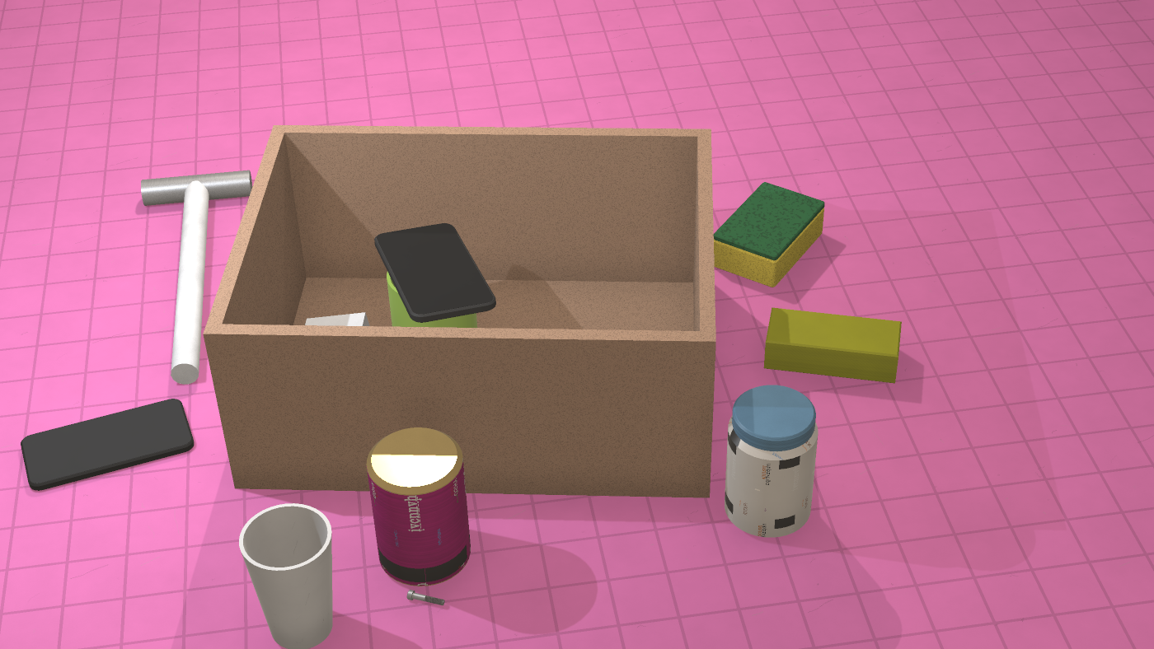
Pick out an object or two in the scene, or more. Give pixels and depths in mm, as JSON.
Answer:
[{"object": "bolt", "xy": [424, 598], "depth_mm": 1348}, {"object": "block", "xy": [832, 345], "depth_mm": 1532}]

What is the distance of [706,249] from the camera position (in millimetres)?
1418

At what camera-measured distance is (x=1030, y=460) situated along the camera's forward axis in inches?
57.53

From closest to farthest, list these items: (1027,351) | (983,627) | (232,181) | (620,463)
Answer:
(983,627)
(620,463)
(1027,351)
(232,181)

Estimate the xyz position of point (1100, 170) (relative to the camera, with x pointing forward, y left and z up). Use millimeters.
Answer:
(1793, -545, 161)

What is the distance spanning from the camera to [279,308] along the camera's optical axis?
1.56m

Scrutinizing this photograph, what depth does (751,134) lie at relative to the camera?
1.86 metres

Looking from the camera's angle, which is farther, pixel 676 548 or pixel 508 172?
pixel 508 172

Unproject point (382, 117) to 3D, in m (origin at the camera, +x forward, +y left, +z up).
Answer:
(1.900, 0.214, 0.229)

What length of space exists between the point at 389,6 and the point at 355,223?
549 mm

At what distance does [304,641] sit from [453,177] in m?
0.48

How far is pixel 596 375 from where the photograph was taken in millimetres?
1354

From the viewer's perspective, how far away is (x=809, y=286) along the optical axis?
165.2 cm

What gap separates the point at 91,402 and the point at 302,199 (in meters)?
0.27

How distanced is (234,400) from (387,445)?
0.15 meters

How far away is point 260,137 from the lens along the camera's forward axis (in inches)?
73.74

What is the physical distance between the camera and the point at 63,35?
6.739 ft

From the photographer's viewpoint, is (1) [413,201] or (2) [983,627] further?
(1) [413,201]
